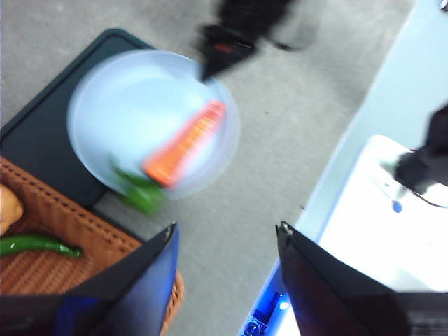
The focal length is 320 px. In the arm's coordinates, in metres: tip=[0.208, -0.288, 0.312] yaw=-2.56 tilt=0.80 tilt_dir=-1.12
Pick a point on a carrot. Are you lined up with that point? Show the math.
Carrot: at (185, 143)
Where the gripper would land if lowered vertically: (200, 293)
Gap right in the image: about -0.027 m
Gap up in the image: about 0.175 m
Image right, in the arm's axes = (cos(yaw), sin(yaw)) = (cos(-2.56), sin(-2.56)) = (-0.836, -0.549)
Image up, in the arm's axes = (-sin(yaw), cos(yaw)) = (0.549, -0.836)
Move = gap right * image right + gap up * image up = -0.027 * (-0.836, -0.549) + 0.175 * (0.549, -0.836) = (0.119, -0.131) m
Goal = tip + move = (0.208, -0.288) + (0.119, -0.131) = (0.327, -0.419) m
Distance to move = sqrt(0.119^2 + (-0.131)^2) = 0.177 m
Lined up (within 0.02 m)? 0.177 >= 0.02, so no
